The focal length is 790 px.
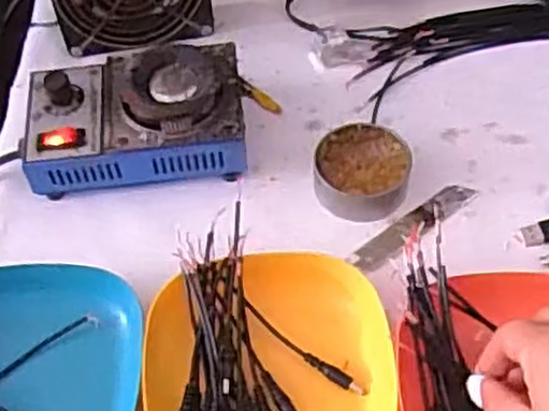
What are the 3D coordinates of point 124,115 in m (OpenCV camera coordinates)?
(-0.103, -0.061, 0.540)

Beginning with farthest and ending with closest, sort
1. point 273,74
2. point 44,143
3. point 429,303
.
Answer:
point 273,74 > point 44,143 > point 429,303

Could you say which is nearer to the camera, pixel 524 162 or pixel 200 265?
pixel 200 265

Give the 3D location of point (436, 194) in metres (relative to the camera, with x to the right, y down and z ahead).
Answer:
(0.110, -0.006, 0.539)

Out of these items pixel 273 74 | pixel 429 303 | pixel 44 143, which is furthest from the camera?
pixel 273 74

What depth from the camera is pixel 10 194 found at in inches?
22.10

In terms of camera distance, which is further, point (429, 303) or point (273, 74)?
point (273, 74)

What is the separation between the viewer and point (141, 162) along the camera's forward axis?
532mm

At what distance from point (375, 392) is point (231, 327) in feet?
0.301

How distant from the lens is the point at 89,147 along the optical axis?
1.729 ft

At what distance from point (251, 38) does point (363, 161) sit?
162 millimetres

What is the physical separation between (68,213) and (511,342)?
31.6cm

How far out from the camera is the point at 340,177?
53.9 centimetres

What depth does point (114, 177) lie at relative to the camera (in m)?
0.539

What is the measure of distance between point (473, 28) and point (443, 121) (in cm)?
9.7

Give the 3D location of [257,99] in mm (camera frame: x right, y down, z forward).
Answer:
(-13, -79, 597)

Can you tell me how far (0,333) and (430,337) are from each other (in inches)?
10.26

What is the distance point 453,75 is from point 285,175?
0.514ft

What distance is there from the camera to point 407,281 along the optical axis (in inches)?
17.88

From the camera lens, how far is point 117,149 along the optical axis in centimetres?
52.5

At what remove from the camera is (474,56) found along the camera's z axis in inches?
24.21

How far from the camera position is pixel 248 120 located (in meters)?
0.588
